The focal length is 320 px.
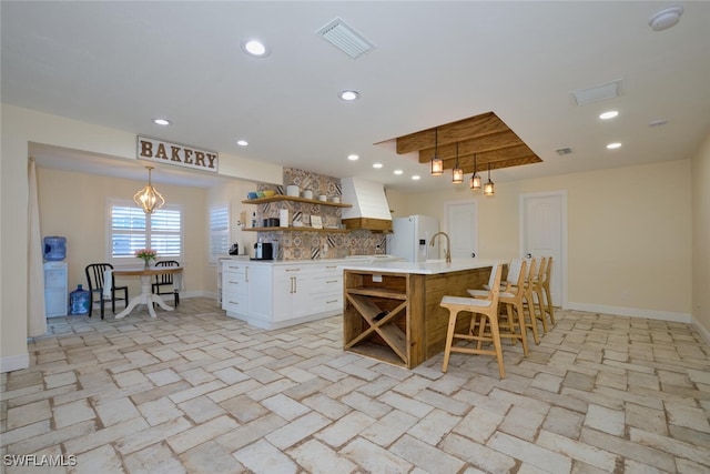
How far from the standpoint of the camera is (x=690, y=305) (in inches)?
188

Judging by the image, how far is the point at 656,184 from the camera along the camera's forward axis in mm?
5008

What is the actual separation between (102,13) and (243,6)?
2.66 feet

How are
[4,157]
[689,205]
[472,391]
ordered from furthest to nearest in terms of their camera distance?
[689,205]
[4,157]
[472,391]

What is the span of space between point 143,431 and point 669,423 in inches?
134

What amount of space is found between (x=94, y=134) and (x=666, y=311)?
805 centimetres

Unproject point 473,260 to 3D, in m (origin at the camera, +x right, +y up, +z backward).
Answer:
(1.70, -0.34, -4.61)

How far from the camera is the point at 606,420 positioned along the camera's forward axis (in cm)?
214

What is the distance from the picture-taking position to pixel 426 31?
6.29 ft

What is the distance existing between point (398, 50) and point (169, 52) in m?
1.53

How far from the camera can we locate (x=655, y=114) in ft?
10.3

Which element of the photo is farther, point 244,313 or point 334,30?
point 244,313

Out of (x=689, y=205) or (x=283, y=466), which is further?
(x=689, y=205)

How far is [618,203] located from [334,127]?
499 centimetres

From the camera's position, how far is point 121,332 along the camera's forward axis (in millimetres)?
4367

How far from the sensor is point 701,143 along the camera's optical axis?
3.98 meters

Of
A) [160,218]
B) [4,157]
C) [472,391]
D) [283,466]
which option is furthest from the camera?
[160,218]

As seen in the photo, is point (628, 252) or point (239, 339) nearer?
point (239, 339)

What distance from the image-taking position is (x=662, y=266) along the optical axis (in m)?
4.97

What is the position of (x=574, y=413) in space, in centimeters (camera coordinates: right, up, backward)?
(152, -123, -222)

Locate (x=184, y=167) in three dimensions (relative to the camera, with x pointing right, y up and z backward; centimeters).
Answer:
(-219, 90, -411)

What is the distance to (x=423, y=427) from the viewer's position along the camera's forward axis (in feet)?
6.68

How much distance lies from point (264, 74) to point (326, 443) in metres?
2.55
